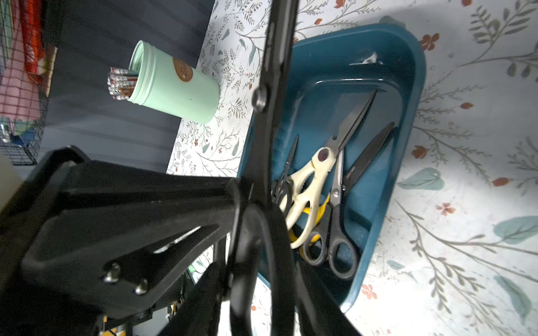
Is the green cup neither left of the centre nor in the exact middle of the photo?
Answer: No
Putting the green cup and the cream-white scissors in a lunchbox without changing their sideways order in the image, on which side does the green cup end up: left or right?
Answer: Left
If this photo were printed across a two-page spread, which page would the thin metal blade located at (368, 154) be on, right or left?
Answer: Right
Which side edge, left or right, could the thin metal blade reach with the shorter sideways trip?
Answer: Right
